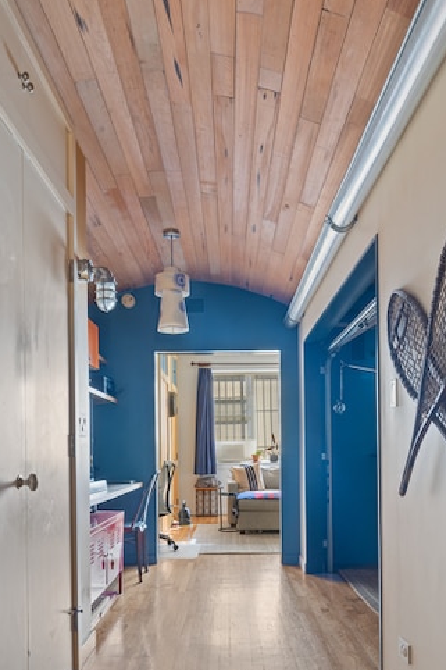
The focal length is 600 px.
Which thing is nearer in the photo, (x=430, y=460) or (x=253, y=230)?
(x=430, y=460)

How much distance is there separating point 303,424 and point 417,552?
342cm

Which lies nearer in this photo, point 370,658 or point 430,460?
point 430,460

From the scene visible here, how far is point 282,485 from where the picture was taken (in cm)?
583

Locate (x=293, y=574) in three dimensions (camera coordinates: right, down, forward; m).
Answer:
(0.63, 2.13, 5.00)

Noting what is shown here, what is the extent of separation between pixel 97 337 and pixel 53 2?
11.3ft

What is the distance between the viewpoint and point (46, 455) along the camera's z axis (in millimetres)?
2503

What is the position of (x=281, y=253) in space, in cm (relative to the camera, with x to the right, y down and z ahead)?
(45, -58, 485)

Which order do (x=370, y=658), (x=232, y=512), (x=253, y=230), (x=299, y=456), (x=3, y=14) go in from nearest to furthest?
(x=3, y=14) → (x=370, y=658) → (x=253, y=230) → (x=299, y=456) → (x=232, y=512)

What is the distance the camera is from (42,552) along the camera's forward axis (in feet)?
7.66

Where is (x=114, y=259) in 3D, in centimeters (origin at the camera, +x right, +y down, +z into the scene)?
(-94, -60, 549)

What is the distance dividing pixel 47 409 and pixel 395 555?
5.23ft

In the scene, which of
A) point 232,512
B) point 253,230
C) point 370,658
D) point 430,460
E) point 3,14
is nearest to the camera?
point 430,460

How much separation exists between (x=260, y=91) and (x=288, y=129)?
10.3 inches

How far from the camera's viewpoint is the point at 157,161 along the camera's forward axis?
153 inches

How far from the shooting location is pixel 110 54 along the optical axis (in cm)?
288

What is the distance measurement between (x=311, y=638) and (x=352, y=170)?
7.96 feet

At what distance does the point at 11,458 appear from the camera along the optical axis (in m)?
2.07

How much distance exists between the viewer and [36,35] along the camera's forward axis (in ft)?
8.78

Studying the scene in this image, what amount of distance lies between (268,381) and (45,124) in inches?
333

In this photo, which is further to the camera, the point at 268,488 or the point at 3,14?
the point at 268,488

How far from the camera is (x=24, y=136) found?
245 centimetres

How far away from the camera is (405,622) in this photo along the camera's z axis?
2.16 m
